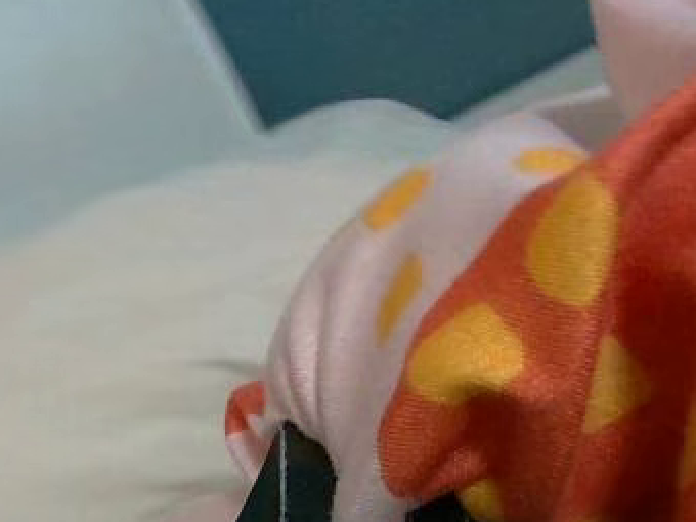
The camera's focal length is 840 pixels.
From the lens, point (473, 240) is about eight centimetres away.
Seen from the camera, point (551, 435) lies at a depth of seven centimetres.
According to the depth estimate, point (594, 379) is seven centimetres from the camera.
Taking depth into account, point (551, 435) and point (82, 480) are forty centimetres apart.
